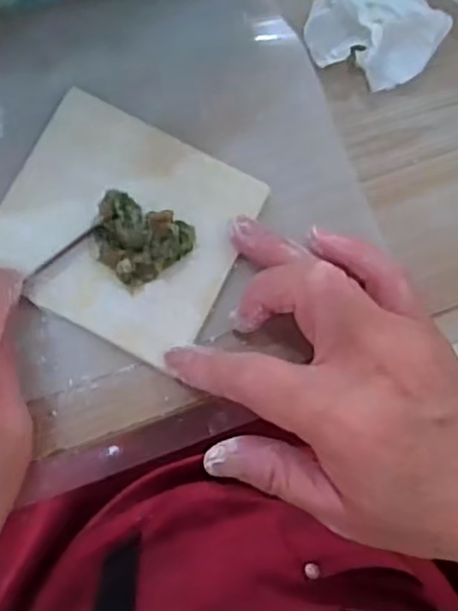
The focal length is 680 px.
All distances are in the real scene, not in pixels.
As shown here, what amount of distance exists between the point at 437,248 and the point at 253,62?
0.117 metres

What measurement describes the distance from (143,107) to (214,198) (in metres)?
0.053

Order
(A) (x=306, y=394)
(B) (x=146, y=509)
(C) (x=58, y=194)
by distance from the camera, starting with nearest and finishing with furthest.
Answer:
(A) (x=306, y=394) → (C) (x=58, y=194) → (B) (x=146, y=509)

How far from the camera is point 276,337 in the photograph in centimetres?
29.2

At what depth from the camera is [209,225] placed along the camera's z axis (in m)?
0.291

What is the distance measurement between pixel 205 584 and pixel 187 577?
0.013 metres

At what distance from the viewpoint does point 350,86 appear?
0.314m

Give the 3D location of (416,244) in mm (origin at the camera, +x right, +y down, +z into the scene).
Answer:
(82, -27, 299)

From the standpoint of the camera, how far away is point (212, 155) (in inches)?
11.72

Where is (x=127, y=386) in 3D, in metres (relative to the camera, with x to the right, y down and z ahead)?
(-0.042, 0.033, 0.282)

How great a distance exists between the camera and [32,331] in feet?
0.924

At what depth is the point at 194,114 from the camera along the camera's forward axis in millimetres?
300

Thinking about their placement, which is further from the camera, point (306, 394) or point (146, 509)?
point (146, 509)

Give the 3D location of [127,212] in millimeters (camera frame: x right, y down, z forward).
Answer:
(-42, -39, 282)

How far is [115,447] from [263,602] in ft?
0.481

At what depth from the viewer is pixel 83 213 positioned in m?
0.286

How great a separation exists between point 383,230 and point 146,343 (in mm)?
113

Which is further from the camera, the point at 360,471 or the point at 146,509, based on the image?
the point at 146,509

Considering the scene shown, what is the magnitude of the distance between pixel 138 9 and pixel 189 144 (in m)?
0.072

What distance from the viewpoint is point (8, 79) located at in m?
0.300

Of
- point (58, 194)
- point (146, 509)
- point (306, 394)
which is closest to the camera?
point (306, 394)

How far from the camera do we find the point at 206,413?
11.29 inches

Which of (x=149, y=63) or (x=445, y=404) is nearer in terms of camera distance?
(x=445, y=404)
